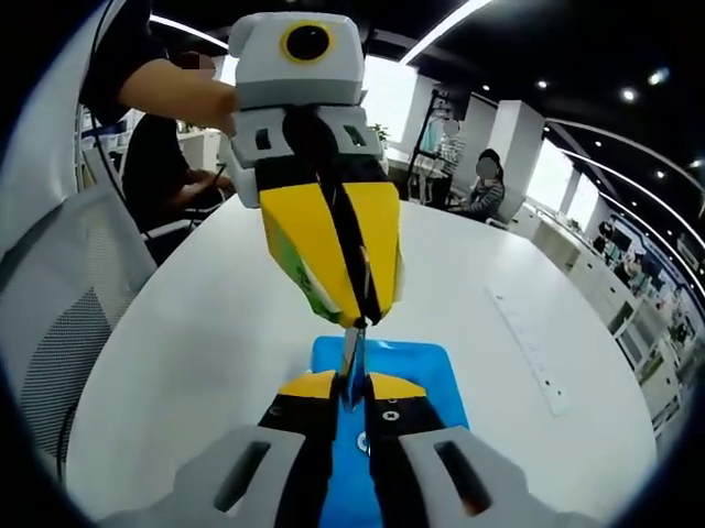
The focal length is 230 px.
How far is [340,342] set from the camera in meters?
0.185

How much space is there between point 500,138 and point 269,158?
4.727 metres

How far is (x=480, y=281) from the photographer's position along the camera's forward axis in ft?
1.420

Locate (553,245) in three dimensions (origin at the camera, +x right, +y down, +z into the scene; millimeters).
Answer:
(2539, -294, 2136)

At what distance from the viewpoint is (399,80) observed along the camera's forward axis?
319.1 centimetres

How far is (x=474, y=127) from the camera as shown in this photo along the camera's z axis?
3493 millimetres

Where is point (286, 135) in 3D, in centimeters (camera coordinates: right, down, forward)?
(-3.4, -6.7, 10.1)

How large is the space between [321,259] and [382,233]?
0.023 metres

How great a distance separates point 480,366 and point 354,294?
275 mm

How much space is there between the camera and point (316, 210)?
72mm

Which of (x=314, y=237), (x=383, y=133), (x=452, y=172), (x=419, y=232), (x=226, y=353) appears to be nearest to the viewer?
(x=314, y=237)

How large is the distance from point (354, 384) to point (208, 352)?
0.178 metres

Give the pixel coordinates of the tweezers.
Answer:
(353, 369)

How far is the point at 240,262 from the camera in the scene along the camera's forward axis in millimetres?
319

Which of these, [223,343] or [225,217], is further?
[225,217]

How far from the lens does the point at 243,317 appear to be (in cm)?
24.1

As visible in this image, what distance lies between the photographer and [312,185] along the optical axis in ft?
0.256
